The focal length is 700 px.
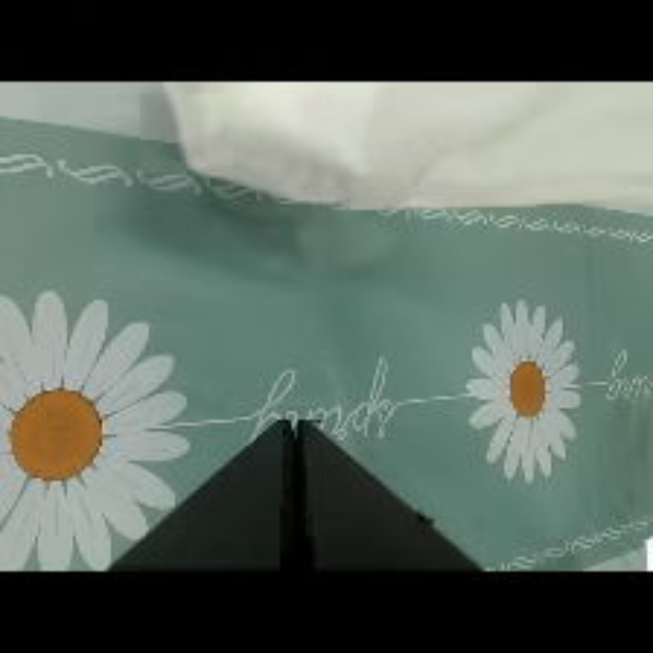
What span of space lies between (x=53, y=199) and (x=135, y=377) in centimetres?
8.5

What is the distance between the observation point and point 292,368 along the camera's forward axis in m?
0.365

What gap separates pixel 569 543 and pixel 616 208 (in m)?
0.259

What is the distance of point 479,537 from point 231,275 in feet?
0.765

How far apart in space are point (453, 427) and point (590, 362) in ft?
0.500

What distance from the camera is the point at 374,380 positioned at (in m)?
0.396

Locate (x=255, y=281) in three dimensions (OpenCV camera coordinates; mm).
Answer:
(-25, -29, 355)

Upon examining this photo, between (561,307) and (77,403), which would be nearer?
(77,403)

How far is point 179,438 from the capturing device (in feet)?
1.069

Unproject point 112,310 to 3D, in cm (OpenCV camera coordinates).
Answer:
(-8.5, -1.2, 31.1)

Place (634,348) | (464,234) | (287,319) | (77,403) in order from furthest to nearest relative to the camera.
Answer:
(634,348) > (464,234) > (287,319) > (77,403)

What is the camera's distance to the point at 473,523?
437 mm

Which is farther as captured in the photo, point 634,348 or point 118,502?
point 634,348

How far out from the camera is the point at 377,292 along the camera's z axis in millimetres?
401

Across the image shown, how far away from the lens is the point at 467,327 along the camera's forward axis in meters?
0.443

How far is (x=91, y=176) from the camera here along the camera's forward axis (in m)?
0.309

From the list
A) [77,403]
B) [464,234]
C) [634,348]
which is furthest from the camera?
[634,348]

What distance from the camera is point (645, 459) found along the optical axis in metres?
0.554

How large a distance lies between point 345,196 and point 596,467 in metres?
0.288

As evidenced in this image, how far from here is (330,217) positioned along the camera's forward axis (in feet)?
1.262

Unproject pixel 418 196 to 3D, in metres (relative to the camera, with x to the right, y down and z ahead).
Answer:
(0.069, -0.086, 0.424)
